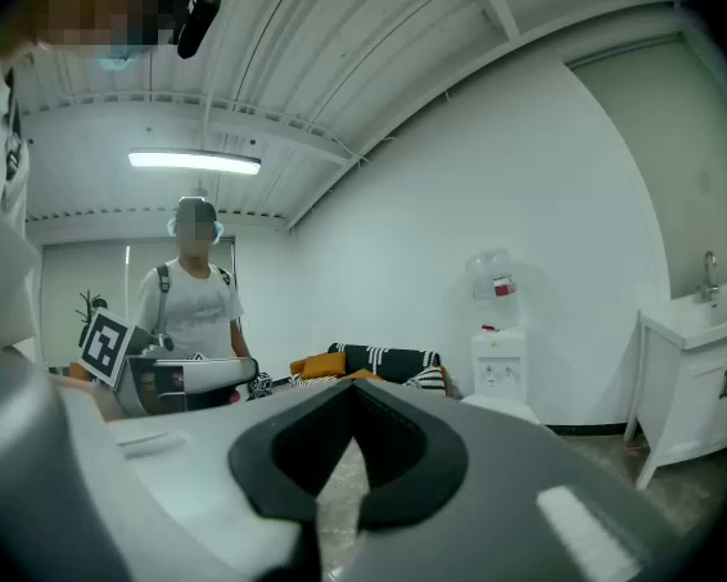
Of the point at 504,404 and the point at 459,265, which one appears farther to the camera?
the point at 459,265

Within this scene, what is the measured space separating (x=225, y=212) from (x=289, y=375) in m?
2.81

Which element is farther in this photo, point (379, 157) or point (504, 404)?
point (379, 157)

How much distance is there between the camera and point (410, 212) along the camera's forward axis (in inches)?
62.18

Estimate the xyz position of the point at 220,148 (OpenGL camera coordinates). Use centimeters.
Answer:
(-138.8, 137.5, -132.6)

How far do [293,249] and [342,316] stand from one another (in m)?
1.67

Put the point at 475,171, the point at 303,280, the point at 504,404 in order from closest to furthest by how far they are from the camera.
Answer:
1. the point at 504,404
2. the point at 475,171
3. the point at 303,280

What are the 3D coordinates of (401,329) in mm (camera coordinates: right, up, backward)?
(352, -359, -1774)

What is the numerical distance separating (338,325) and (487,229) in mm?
1971

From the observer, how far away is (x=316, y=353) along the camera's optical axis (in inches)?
116.30

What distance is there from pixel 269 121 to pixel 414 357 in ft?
7.96

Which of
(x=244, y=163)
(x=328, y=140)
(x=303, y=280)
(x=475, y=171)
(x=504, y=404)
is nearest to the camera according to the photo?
(x=504, y=404)

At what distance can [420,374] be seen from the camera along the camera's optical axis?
52.11 inches

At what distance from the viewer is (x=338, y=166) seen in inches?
77.25

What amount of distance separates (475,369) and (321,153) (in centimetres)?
220.1

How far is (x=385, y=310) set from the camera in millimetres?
1894

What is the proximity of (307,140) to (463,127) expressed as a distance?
1.36 metres

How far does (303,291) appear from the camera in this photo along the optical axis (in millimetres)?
3131

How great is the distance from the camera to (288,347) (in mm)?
2963

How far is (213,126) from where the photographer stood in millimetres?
956

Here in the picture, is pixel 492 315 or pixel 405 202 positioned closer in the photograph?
pixel 492 315

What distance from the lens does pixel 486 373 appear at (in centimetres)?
96.4

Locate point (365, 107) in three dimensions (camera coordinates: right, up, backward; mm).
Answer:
(32, 1625, -1306)
